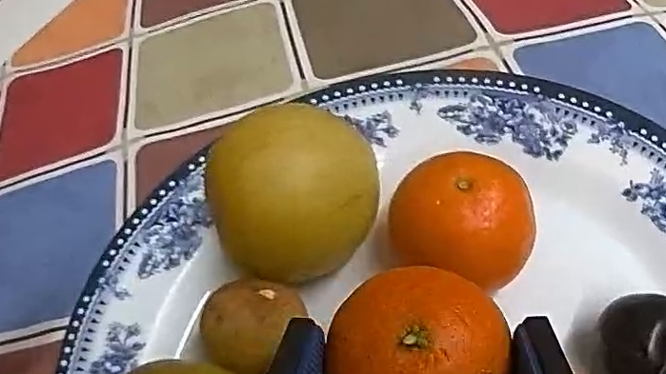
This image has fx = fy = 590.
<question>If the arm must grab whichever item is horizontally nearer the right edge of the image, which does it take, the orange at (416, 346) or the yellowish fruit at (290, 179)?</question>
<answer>the orange</answer>
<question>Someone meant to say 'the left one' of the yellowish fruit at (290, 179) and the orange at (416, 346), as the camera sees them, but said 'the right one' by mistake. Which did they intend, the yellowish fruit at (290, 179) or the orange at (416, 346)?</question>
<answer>the yellowish fruit</answer>
